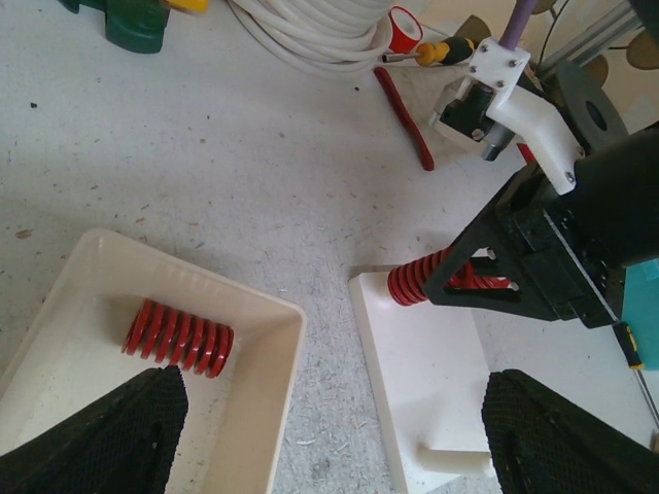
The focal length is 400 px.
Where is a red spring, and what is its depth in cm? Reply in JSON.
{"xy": [191, 340], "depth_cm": 21.2}
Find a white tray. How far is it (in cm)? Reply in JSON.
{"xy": [69, 360], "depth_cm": 20.3}
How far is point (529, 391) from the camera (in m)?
0.08
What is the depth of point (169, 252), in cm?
25.4
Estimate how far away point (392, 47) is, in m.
0.47
